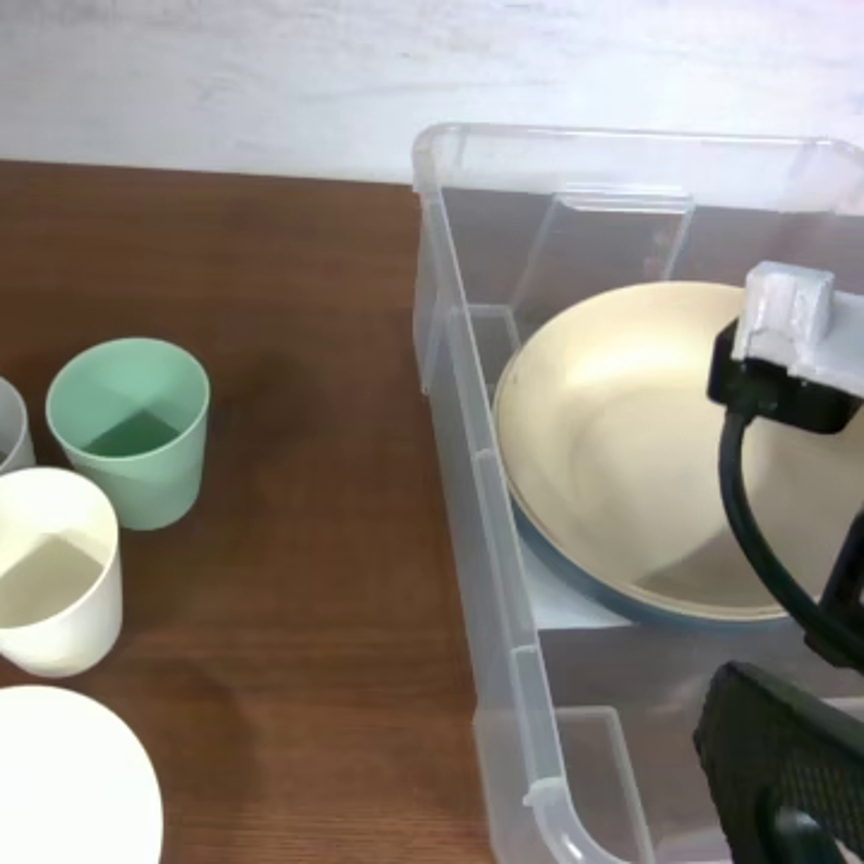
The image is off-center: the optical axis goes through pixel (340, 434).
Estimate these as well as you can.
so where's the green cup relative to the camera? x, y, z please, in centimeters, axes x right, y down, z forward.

(-10.9, -2.5, 41.4)

